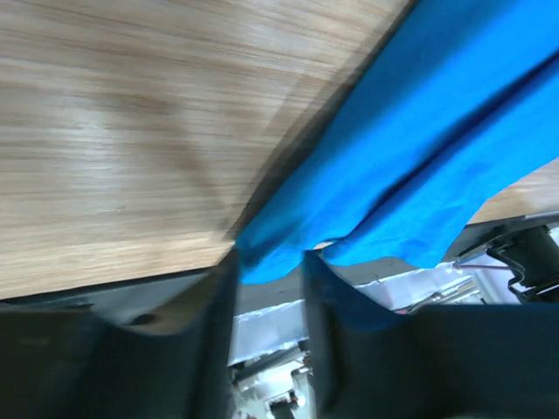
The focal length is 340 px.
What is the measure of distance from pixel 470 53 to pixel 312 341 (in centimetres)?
9.1

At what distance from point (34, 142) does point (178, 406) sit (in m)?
0.067

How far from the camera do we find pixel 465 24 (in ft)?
0.267

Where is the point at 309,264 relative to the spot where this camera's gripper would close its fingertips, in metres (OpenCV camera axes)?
(0.014, 0.001, -0.025)

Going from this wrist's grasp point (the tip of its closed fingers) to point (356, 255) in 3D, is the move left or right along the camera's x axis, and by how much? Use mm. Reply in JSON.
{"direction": "right", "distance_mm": 45}

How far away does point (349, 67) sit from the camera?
0.305ft

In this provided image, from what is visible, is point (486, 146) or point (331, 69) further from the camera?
point (486, 146)

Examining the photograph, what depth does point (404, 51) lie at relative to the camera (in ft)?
0.290

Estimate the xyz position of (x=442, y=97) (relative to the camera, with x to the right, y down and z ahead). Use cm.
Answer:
(4.8, -3.4, 10.1)

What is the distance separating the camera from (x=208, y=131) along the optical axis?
96 millimetres

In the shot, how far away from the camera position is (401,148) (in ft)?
0.396

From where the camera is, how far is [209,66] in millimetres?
78

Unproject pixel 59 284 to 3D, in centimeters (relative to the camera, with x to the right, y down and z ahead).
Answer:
(-9.5, 3.1, 14.7)

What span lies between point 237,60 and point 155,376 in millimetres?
66

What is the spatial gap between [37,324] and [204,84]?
0.064 metres

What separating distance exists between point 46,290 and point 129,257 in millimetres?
40

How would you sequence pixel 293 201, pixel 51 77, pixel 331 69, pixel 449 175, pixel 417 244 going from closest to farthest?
pixel 51 77
pixel 331 69
pixel 293 201
pixel 449 175
pixel 417 244

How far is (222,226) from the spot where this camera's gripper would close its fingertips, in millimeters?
25

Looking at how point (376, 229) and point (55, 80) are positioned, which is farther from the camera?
point (376, 229)

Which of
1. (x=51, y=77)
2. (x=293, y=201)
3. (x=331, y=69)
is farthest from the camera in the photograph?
(x=293, y=201)

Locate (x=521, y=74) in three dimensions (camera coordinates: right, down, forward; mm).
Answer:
(76, -43, 107)

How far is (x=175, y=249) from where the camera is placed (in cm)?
15.6

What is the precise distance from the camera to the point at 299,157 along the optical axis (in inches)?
4.86

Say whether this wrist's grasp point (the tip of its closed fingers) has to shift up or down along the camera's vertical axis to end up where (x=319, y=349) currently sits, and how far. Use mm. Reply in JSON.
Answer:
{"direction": "down", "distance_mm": 19}

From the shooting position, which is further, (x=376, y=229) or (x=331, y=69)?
(x=376, y=229)

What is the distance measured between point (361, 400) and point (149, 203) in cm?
9.0

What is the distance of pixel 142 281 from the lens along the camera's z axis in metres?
0.174
